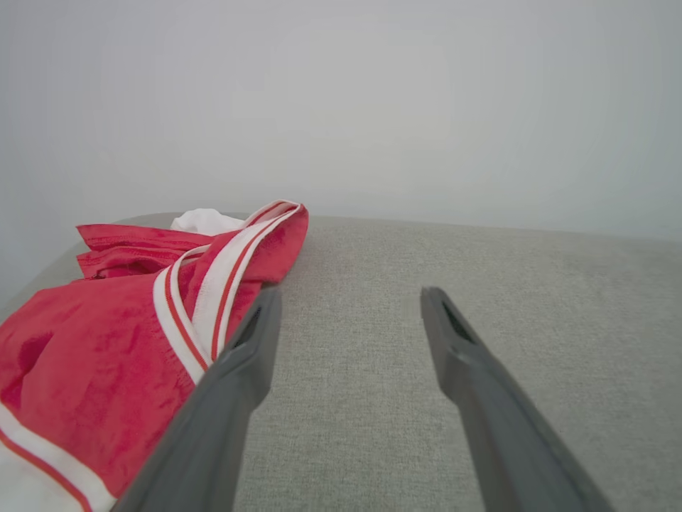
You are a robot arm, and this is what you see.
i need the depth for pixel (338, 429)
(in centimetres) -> ~21.3 cm.
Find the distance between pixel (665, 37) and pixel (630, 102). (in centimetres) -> ~9.2 cm.
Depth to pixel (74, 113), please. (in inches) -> ~20.5 in.
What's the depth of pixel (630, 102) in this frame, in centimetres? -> ~50.1 cm.
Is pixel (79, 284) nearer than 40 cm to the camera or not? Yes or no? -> Yes.
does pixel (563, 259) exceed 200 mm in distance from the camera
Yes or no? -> Yes.
